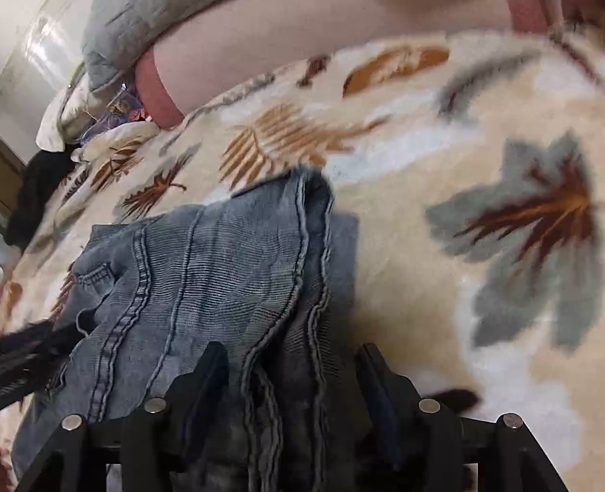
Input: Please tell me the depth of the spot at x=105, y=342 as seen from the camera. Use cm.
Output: Close to 12.9 centimeters.
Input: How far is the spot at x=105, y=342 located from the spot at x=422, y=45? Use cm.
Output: The distance is about 46.7 centimeters.
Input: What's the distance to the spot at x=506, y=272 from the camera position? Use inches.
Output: The depth is 4.8 inches.
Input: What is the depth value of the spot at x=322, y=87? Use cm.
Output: That's 32.0 centimeters.
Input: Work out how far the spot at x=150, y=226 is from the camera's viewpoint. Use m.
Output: I'd say 0.163 meters.
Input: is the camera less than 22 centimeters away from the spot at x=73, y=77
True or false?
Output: False
